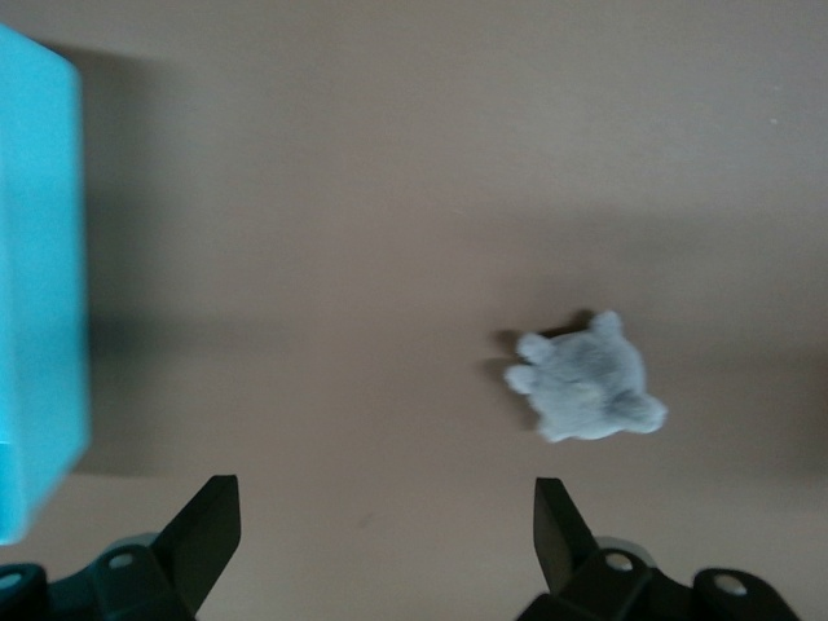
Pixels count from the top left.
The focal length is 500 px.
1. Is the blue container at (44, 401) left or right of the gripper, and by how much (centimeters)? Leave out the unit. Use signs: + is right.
-24.2
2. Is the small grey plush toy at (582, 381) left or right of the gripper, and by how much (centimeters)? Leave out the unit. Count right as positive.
13.7
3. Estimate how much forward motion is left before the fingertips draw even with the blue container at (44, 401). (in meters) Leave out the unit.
0.170
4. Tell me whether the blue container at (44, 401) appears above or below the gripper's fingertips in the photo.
above
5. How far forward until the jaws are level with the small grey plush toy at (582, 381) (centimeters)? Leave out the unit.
22.1
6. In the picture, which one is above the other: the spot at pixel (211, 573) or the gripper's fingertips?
the gripper's fingertips
